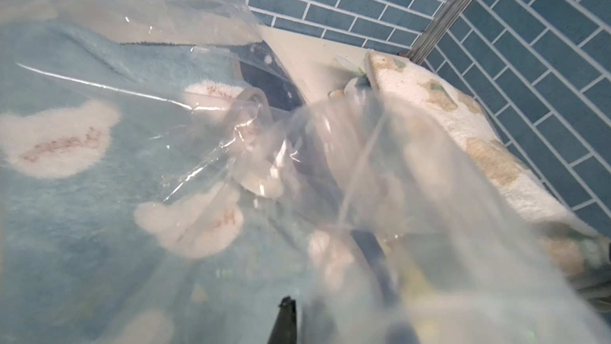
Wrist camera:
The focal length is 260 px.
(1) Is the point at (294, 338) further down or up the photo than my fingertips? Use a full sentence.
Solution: In the photo, the point at (294, 338) appears further down.
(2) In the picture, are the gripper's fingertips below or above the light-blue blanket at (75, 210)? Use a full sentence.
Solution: In the picture, the gripper's fingertips are below the light-blue blanket at (75, 210).
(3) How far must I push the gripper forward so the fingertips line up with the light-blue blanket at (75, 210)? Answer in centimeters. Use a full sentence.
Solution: The along-axis distance from the fingertips to the light-blue blanket at (75, 210) works out to 5.0 cm.
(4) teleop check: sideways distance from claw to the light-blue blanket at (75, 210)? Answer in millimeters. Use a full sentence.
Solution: Measured left/right from the fingertips, the light-blue blanket at (75, 210) sits 121 mm to the left.
